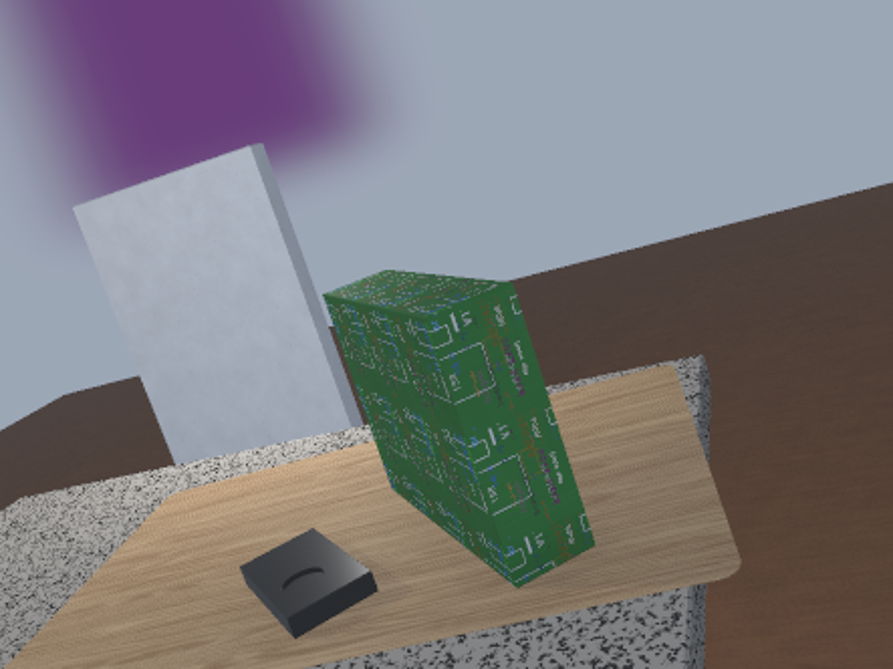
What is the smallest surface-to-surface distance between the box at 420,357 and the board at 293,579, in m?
0.065
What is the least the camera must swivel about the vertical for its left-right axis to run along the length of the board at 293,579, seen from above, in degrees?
61
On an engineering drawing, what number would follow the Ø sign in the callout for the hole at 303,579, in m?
0.031
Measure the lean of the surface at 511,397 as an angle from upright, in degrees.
0
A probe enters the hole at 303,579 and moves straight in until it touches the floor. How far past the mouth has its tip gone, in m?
0.004
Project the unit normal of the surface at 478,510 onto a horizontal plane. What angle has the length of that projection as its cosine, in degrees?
0
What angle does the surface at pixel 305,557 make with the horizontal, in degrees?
0
